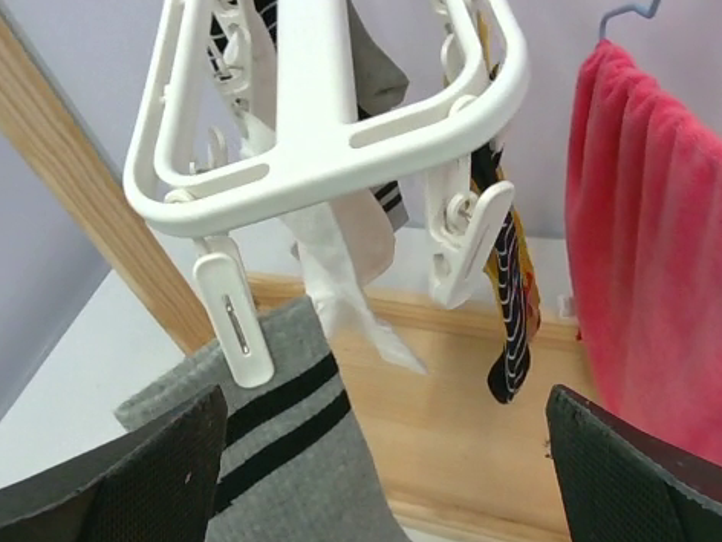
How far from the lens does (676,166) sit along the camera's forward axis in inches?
11.93

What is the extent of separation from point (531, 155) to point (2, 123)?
515mm

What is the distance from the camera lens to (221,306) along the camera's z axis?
0.596ft

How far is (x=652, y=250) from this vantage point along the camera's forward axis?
1.161 ft

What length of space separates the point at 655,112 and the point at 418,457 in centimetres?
39.2

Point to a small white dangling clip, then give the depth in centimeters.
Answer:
(236, 317), 18.6 centimeters

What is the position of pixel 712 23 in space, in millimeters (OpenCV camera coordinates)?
(311, -219, 526)

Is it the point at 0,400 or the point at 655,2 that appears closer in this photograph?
the point at 655,2

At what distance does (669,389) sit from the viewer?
37.7 cm

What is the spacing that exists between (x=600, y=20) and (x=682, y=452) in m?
0.557

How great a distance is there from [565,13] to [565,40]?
27mm

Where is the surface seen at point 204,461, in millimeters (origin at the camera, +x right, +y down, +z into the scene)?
(-34, 41, 128)

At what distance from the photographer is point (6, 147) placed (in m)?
0.819

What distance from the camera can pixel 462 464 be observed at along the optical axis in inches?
22.34

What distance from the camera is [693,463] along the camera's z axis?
89 millimetres

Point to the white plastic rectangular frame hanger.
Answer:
(317, 117)

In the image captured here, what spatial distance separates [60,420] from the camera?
2.398 ft

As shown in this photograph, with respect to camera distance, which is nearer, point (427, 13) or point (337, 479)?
point (337, 479)

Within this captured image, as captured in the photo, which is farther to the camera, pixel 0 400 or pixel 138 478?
pixel 0 400
